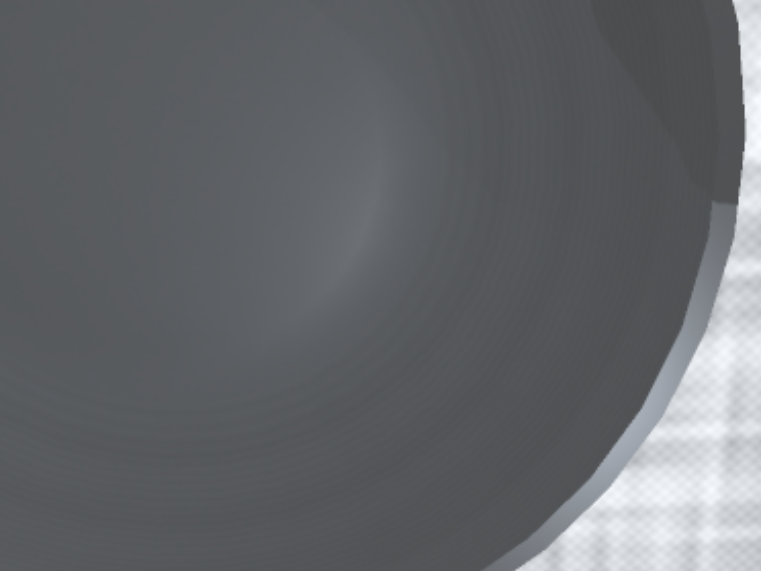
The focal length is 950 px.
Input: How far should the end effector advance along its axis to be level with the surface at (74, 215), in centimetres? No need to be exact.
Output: 6
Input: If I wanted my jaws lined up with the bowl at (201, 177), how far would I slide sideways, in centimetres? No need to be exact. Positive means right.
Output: -2
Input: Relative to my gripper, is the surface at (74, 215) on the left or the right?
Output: left
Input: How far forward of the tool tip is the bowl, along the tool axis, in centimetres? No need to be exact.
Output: 6
